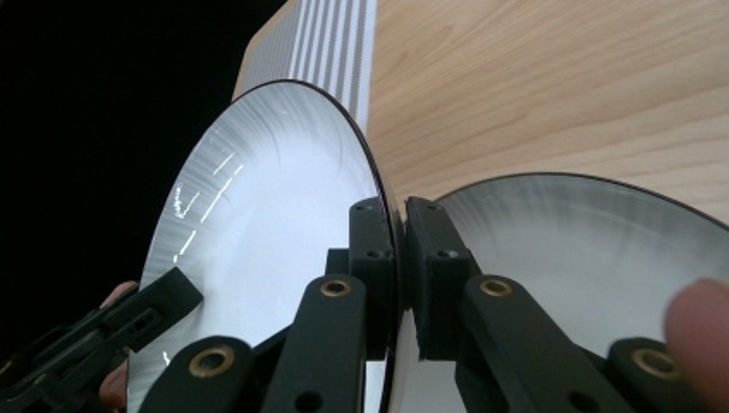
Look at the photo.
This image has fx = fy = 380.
[request] Give me the depth of the surface at (x=654, y=174).
[reply] about 148 mm
[request] dist the surface at (x=363, y=286) to the surface at (x=272, y=100)?
[reply] about 121 mm
[request] Depth of the surface at (x=253, y=293) from the viewer?
[reply] about 186 mm
[request] How far from the camera would you say the surface at (x=339, y=55) is?
[reply] about 374 mm
